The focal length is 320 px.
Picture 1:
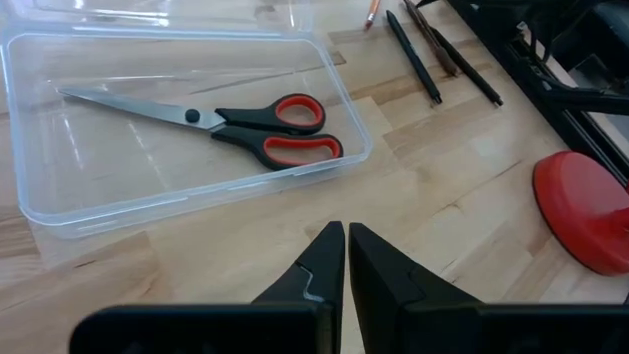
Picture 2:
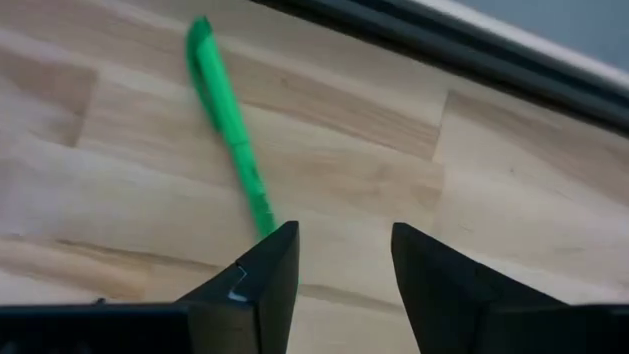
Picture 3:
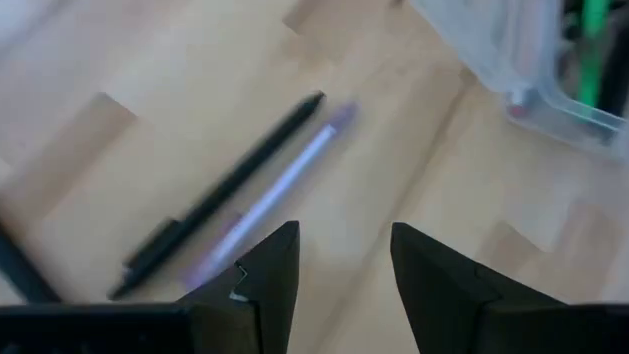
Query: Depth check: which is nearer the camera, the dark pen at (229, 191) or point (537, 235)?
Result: The dark pen at (229, 191)
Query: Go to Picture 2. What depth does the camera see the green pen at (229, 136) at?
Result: Approx. 172 mm
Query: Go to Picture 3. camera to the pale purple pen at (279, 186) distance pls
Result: Approx. 182 mm
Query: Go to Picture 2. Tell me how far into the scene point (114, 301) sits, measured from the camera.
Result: Approx. 162 mm
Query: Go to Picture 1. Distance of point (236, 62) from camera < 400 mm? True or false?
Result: True
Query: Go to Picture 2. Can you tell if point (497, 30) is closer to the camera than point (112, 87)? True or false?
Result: False
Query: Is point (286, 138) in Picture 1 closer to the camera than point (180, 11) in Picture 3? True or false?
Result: False
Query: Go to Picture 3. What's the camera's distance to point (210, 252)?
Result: Approx. 168 mm
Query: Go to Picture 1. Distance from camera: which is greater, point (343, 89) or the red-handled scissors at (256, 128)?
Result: Point (343, 89)
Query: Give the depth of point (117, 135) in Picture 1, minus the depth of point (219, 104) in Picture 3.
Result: 34 mm
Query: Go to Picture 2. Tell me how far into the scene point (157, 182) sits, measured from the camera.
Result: Approx. 169 mm
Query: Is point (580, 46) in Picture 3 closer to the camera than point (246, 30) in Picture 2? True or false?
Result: False
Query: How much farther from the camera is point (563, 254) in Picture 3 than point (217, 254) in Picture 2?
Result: 37 mm
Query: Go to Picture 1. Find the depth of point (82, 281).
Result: Approx. 177 mm
